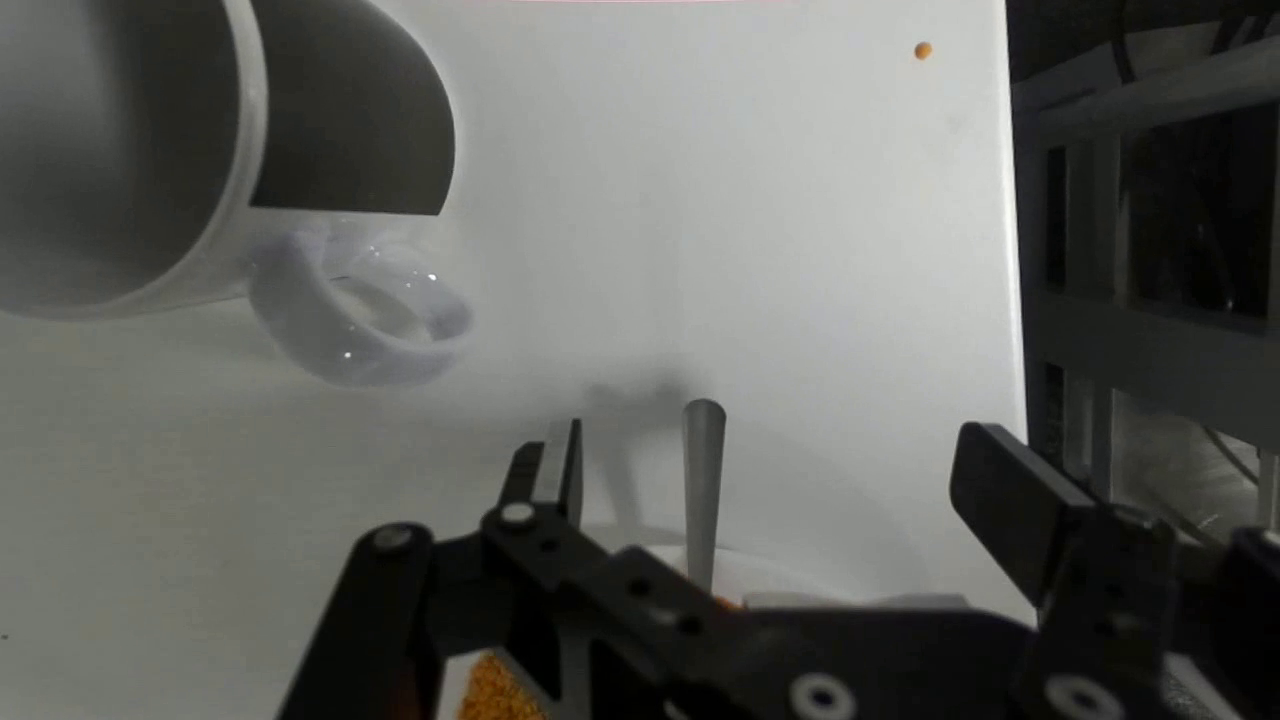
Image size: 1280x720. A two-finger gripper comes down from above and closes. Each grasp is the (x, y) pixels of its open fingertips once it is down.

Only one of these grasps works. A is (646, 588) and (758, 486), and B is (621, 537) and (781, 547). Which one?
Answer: B

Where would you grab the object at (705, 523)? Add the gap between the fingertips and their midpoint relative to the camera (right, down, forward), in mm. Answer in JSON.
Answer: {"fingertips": [[622, 536], [781, 540]], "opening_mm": 52, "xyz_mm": [20, 58, 236]}

